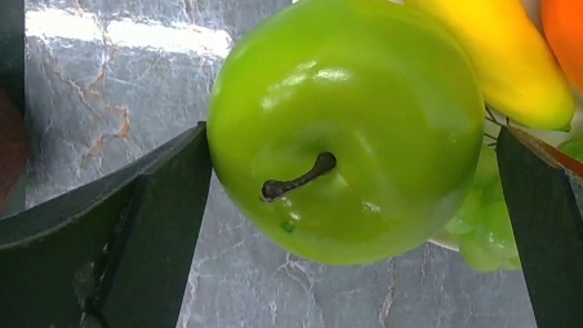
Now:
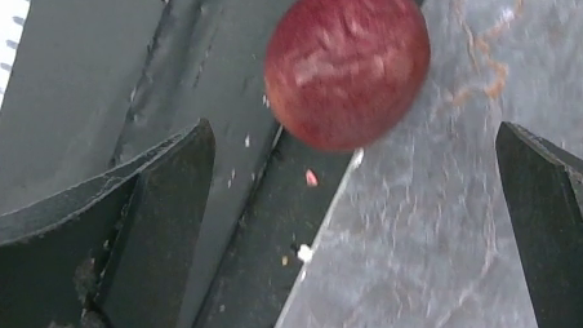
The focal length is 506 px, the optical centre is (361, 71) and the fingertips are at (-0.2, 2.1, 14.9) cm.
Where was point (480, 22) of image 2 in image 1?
[81, 74]
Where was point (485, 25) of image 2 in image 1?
[87, 75]
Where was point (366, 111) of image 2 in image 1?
out of view
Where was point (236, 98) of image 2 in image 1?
out of view
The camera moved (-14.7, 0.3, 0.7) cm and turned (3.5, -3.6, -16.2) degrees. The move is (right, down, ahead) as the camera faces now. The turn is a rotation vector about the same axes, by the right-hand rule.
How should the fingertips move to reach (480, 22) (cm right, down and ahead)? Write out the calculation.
Match in image 1: (81, 74)
Lens distortion: small
Without the rotation = (81, 74) rotated by (-3.5, 3.6, 16.2) degrees = (127, 33)
Disparity in x = 127 - 480 = -353 px
Pixels from centre = 127 - 361 = -234 px
Depth = (focal length * move right - pixels from centre * move ahead) / disparity = (506 * (-14.7) - (-234) * 0.7) / (-353) = (-7438.2 - (-163.8)) / (-353) = -7274.4 / (-353) = 20.6 cm
Right of the camera = (x - centre x) * depth / focal length = (480 - 361) * 20.6 / 506 = 4.8 cm
Down from the camera = (y - centre y) * depth / focal length = (22 - 71) * 20.6 / 506 = -2.0 cm
Offset = (right, down, depth) - fingertips = (4.8, -2.0, 20.6) - (-0.2, 2.1, 14.9) = (5.0, -4.1, 5.7) cm
If I closed now, would that point be between the fingertips? no
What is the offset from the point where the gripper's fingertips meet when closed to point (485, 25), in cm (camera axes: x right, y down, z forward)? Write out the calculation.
Match in image 1: (87, 75)
Lens distortion: small
Without the rotation = (87, 75) rotated by (-3.5, 3.6, 16.2) degrees = (132, 35)
Disparity in x = 132 - 485 = -353 px
Pixels from centre = 132 - 361 = -229 px
Depth = (focal length * move right - pixels from centre * move ahead) / disparity = (506 * (-14.7) - (-229) * 0.7) / (-353) = (-7438.2 - (-160.3)) / (-353) = -7277.9 / (-353) = 20.6 cm
Right of the camera = (x - centre x) * depth / focal length = (485 - 361) * 20.6 / 506 = 5.0 cm
Down from the camera = (y - centre y) * depth / focal length = (25 - 71) * 20.6 / 506 = -1.9 cm
Offset = (right, down, depth) - fingertips = (5.0, -1.9, 20.6) - (-0.2, 2.1, 14.9) = (5.2, -4.0, 5.7) cm
If I closed now, would that point be between the fingertips? no
